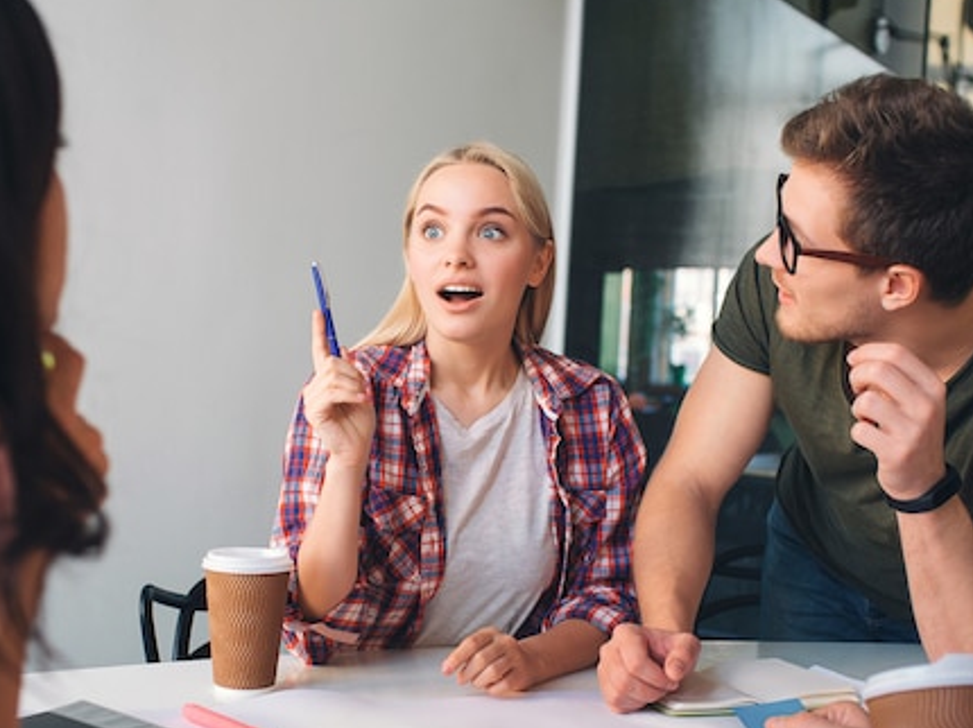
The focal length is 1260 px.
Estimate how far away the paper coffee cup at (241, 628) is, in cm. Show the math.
Endpoints: (247, 546), (247, 692)
Actual span ~ 17.3 cm
Span in the image = 692 - 546 = 146 px
Distance = focal length * actual span / span in the image = 1260 * 17.3 / 146 = 149.3 cm
